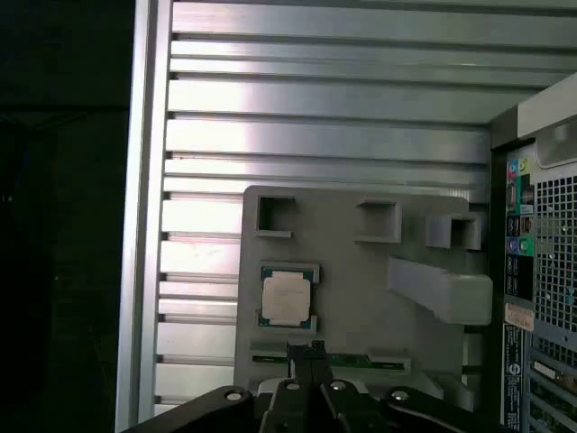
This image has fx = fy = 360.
nearest pick (pixel (564, 231), the narrow green memory stick seen at (361, 361))	Pixel (564, 231).
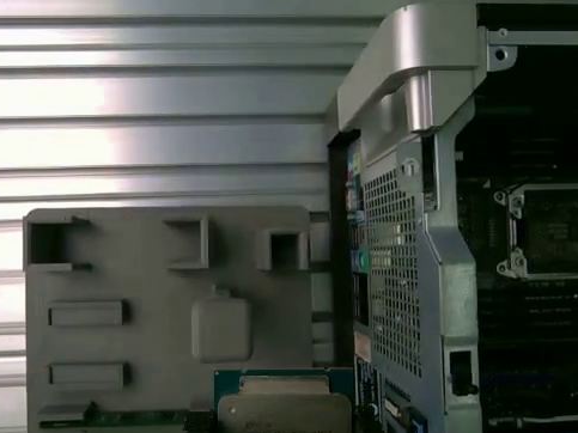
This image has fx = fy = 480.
nearest pick (the grey tray seen at (114, 276), pixel (387, 89))	Pixel (387, 89).
